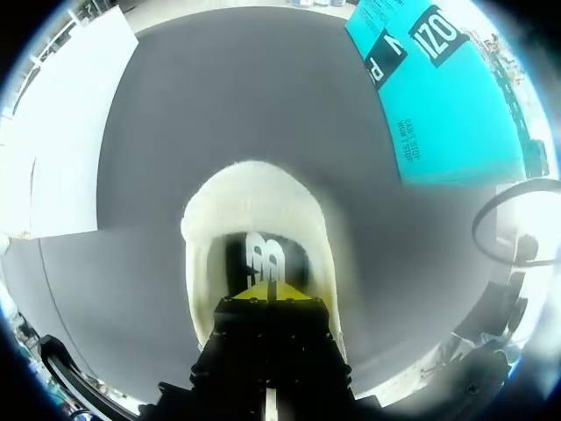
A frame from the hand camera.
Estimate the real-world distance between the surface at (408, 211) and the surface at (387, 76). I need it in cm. 17.0 centimeters.
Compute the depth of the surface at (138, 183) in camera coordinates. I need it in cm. 14.6 centimeters.
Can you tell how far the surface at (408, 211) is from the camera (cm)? 18.5 centimeters.
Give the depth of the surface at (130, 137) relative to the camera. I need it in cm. 14.2 centimeters.
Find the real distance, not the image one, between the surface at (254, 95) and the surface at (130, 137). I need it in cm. 14.2 centimeters.
